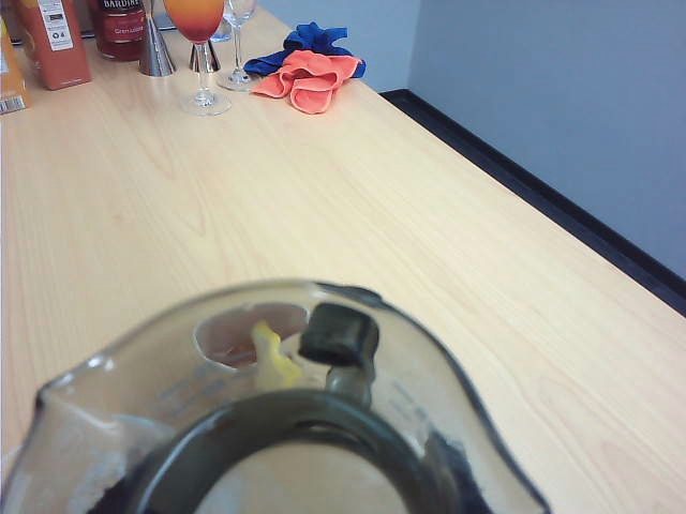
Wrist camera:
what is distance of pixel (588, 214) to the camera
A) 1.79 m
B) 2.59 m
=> A
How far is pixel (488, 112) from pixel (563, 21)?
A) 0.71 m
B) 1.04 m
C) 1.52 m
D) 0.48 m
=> D
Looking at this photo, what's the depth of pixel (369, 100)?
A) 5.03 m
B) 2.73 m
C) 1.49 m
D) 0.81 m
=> D
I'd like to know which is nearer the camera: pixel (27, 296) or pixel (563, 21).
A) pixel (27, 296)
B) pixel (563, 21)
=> A
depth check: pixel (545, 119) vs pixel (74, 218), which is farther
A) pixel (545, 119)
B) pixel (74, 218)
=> A
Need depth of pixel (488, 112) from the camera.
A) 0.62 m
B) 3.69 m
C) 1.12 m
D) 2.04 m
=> D
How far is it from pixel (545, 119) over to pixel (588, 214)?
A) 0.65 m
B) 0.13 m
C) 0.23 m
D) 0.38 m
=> D
